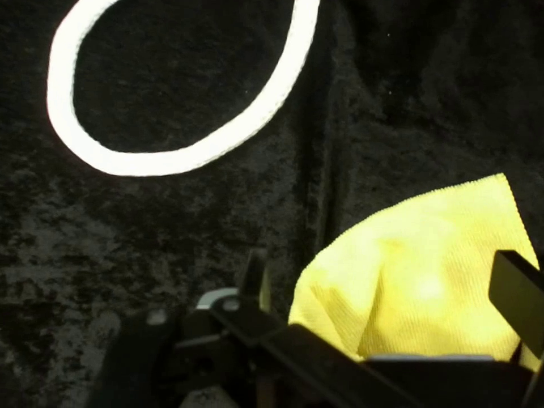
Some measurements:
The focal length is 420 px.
Compute the depth of the yellow cloth at (426, 244) in camera coordinates. Measure in centimetres. No need to be exact.
=> 20 centimetres.
Figure out the depth difference between point (157, 306) and the closer point (537, 177)
Measure in centimetres. No need to be exact.
=> 5 centimetres.
Work out whether point (284, 66) or point (37, 157) is the more distant one.
=> Point (37, 157).
